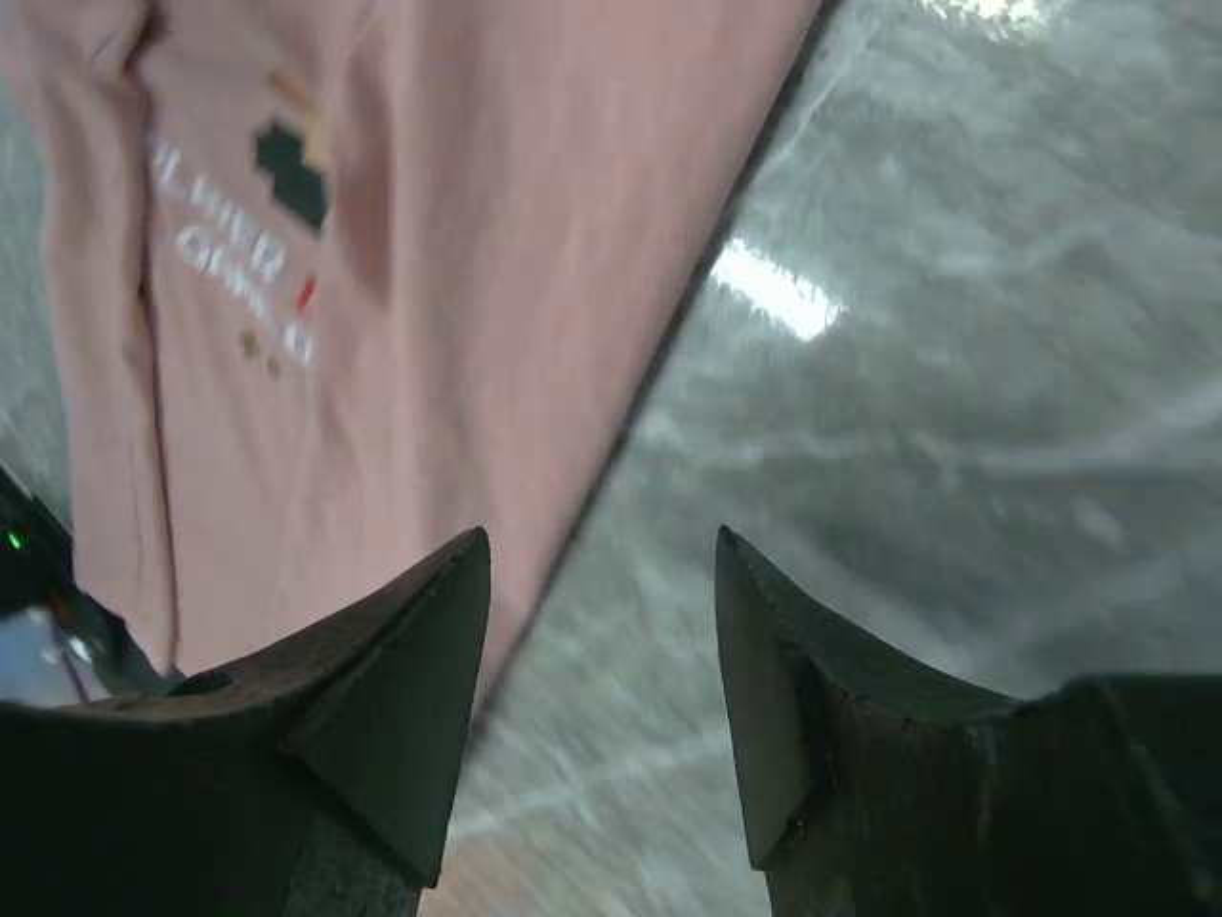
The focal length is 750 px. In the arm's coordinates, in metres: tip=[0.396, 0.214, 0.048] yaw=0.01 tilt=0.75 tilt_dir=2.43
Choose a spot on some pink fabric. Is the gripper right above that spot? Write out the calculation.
Pink fabric: pixel (537, 157)
Spot straight below the gripper: (690, 485)
Offset right in the picture ≈ -0.040 m
Offset up in the picture ≈ 0.070 m
Picture right, in the arm's axes = (cos(yaw), sin(yaw)) = (cos(0.01), sin(0.01)) = (1.000, 0.010)
Picture up, in the arm's axes = (-sin(yaw), cos(yaw)) = (-0.010, 1.000)
Move = offset right × picture right + offset up × picture up = -0.040 × (1.000, 0.010) + 0.070 × (-0.010, 1.000) = (-0.041, 0.070) m
New position = tip + move = (0.396, 0.214) + (-0.041, 0.070) = (0.355, 0.284) m
Length of the move = √((-0.041)² + 0.070²) = 0.081 m
Lined up (within 0.02 m)? 0.081 ≥ 0.02, so no
